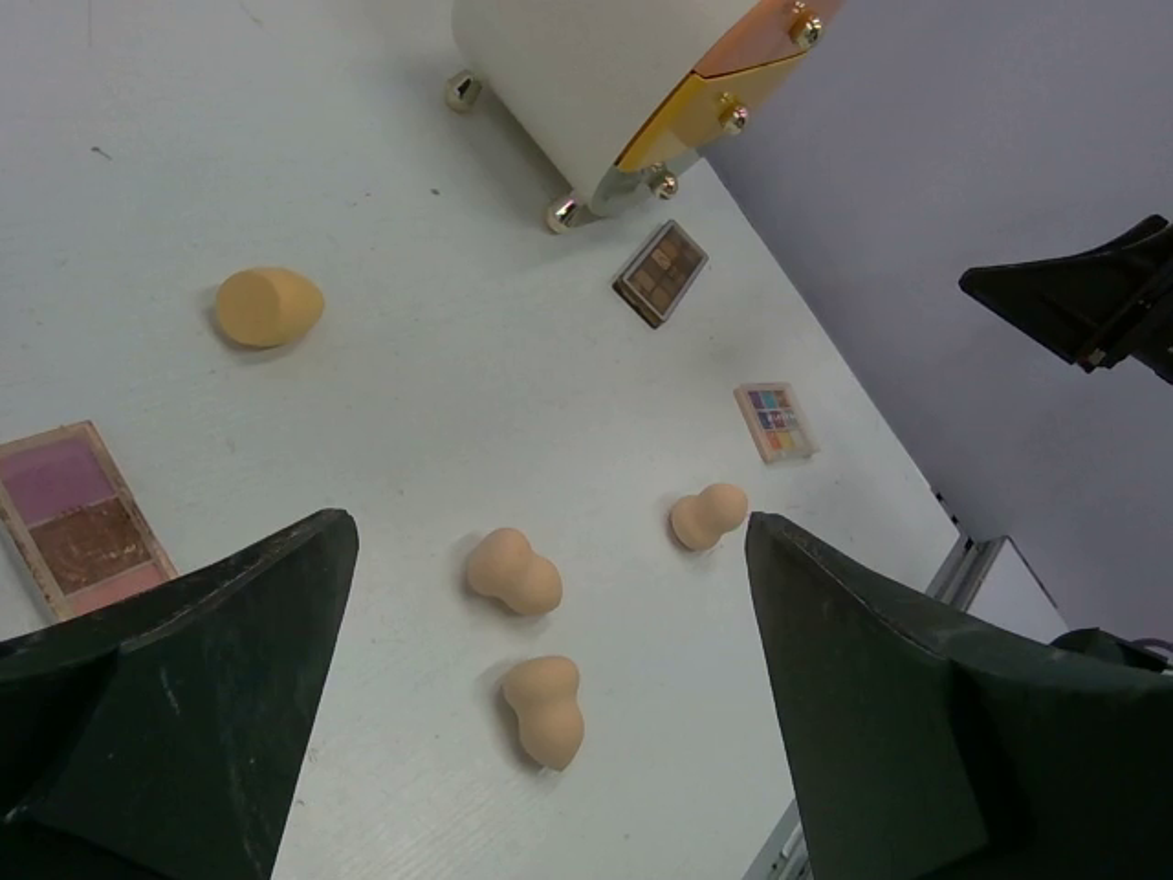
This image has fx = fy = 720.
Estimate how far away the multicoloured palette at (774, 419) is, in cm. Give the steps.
Real size ≈ 7.0 cm
Edge pixels: (760, 385), (791, 457)
Size in the image = sqrt((791 - 760)^2 + (457 - 385)^2) = 78 px
Distance = focal length * real size / size in the image = 720 * 7.0 / 78 = 64.6 cm
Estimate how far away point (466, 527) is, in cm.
41.2
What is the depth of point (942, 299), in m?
0.750
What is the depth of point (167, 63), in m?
0.429
